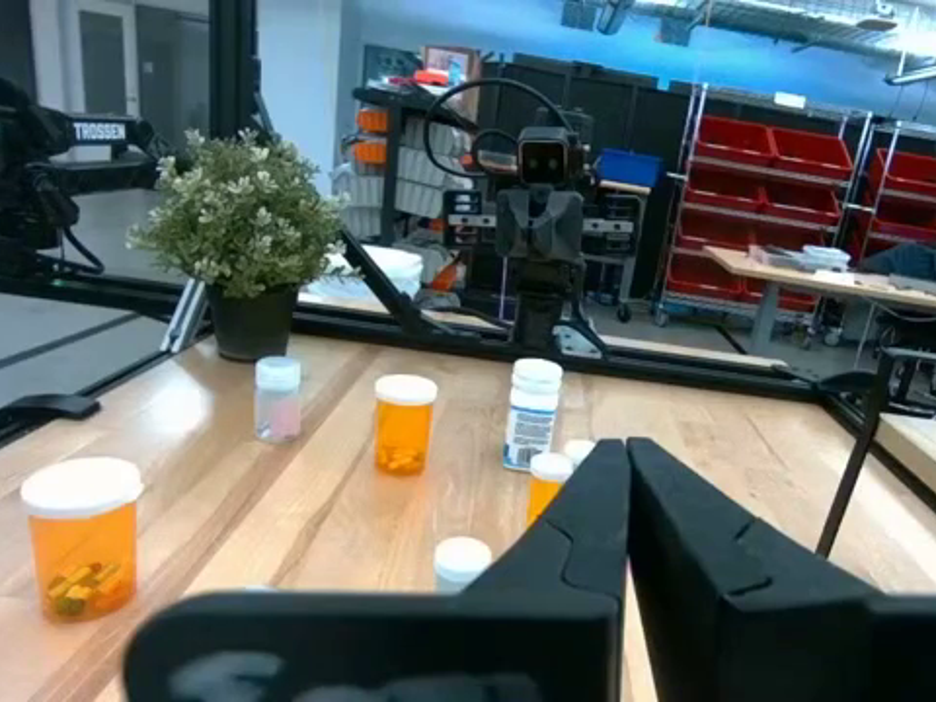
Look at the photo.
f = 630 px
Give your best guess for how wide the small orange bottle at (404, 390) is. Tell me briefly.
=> Something like 3.8 cm.
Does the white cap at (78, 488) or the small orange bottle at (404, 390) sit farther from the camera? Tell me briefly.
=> The small orange bottle is further.
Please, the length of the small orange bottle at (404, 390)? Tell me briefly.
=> 7.4 cm end to end.
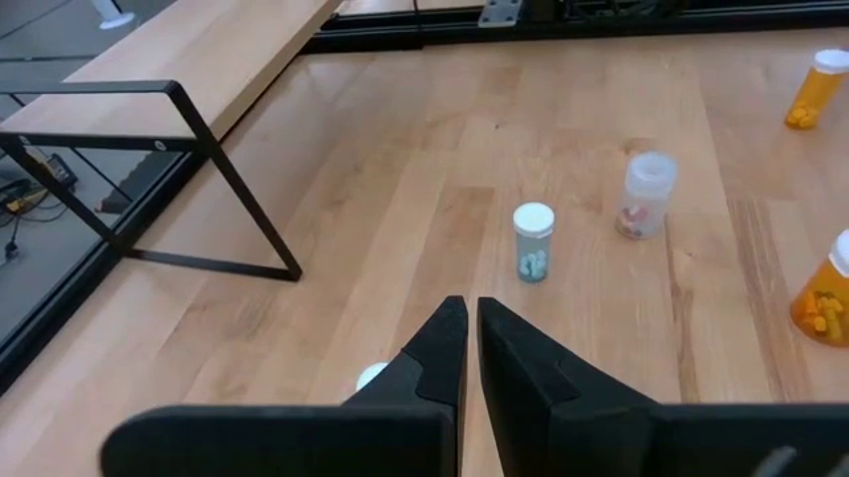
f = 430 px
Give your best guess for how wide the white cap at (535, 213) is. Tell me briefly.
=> Something like 2.5 cm.
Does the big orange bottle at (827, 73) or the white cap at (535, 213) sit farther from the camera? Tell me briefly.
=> The big orange bottle is further.
